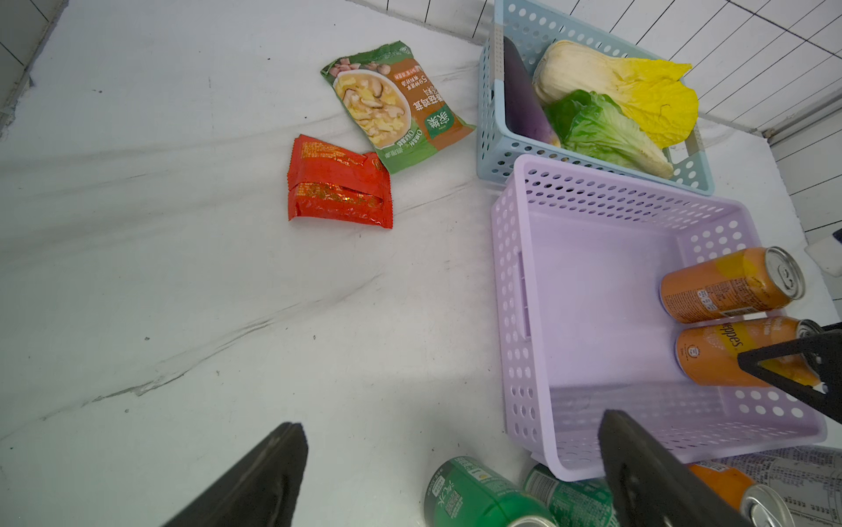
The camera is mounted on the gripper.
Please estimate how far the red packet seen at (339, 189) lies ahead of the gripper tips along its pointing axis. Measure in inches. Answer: Estimated 8.5 in.
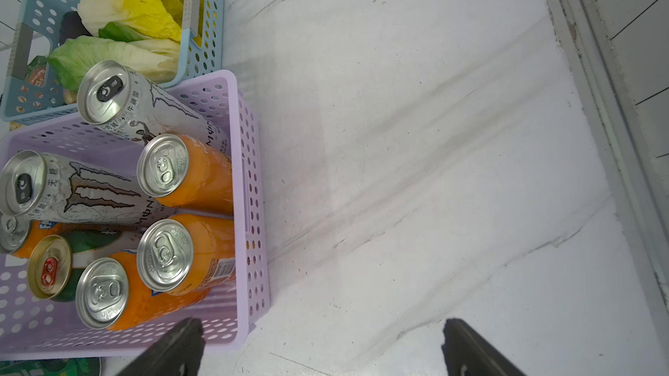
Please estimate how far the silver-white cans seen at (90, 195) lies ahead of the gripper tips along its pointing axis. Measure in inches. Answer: Estimated 5.7 in.
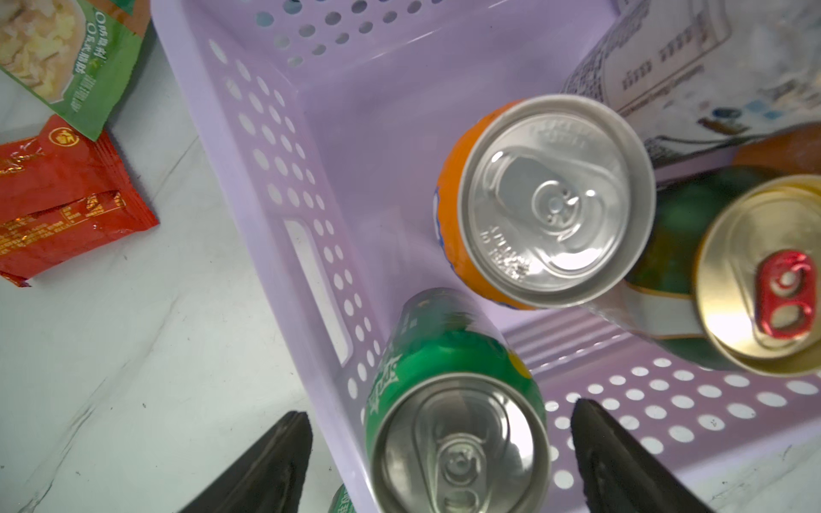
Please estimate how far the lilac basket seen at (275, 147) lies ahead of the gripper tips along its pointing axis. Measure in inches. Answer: Estimated 3.1 in.
